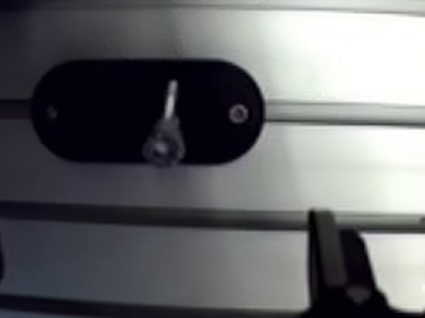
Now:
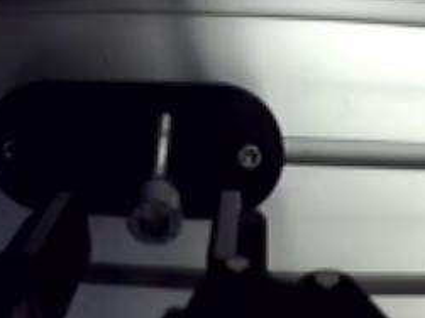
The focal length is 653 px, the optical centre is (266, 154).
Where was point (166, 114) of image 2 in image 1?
[174, 80]
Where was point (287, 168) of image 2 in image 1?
[266, 126]
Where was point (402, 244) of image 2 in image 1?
[364, 188]
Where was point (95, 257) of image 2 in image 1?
[120, 202]
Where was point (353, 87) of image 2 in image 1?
[319, 60]
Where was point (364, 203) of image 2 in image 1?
[332, 154]
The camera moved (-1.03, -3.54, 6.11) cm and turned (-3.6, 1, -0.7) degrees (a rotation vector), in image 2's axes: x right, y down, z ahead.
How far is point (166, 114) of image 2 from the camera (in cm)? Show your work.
In image 1: (174, 80)
Lens distortion: small
Corrected for the turn = (174, 80) rotated by (3.6, -1, 0.7) degrees = (163, 37)
Parallax in y = 37 - 114 = -77 px
Pixels from centre = 37 - 154 = -117 px
Depth = (focal length * move down - pixels from centre * move ahead) / parallax = (653 * (-3.54) - (-117) * 6.11) / (-77) = (-2311.62 - (-714.87)) / (-77) = -1596.75 / (-77) = 20.7 cm
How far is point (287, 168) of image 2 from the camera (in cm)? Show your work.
In image 1: (266, 126)
Lens distortion: small
Corrected for the turn = (266, 126) rotated by (3.6, -1, 0.7) degrees = (255, 85)
Parallax in y = 85 - 168 = -83 px
Pixels from centre = 85 - 154 = -69 px
Depth = (focal length * move down - pixels from centre * move ahead) / parallax = (653 * (-3.54) - (-69) * 6.11) / (-83) = (-2311.62 - (-421.59)) / (-83) = -1890.03 / (-83) = 22.8 cm
